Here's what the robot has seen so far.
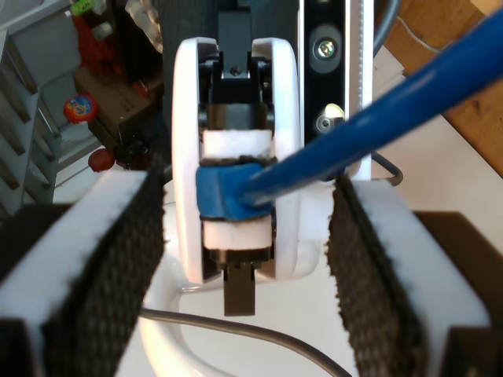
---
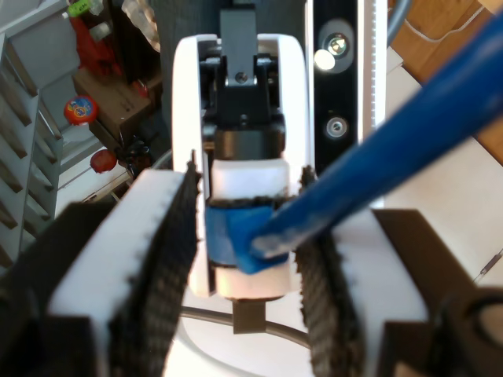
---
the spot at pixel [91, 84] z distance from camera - 3.6 m.
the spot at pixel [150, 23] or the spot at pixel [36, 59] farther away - The spot at pixel [36, 59].
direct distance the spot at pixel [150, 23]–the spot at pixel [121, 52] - 1.7 m.
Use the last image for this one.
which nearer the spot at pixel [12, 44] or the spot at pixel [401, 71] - The spot at pixel [401, 71].
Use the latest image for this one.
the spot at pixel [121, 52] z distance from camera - 3.2 m.
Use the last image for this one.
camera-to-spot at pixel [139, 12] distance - 1.6 m.
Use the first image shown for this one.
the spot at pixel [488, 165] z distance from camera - 2.0 m.
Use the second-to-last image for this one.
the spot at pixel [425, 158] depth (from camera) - 1.9 m.
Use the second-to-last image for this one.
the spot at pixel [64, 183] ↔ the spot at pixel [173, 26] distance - 3.8 m.
